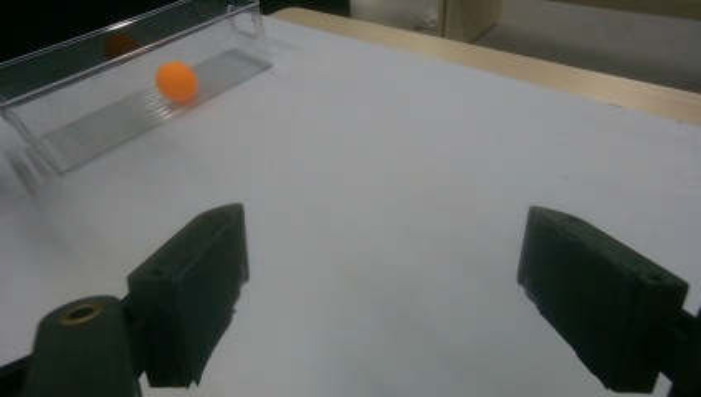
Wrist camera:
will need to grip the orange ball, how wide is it I'd say 4.0 centimetres.
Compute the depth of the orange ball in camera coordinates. 36.5 centimetres, roughly.
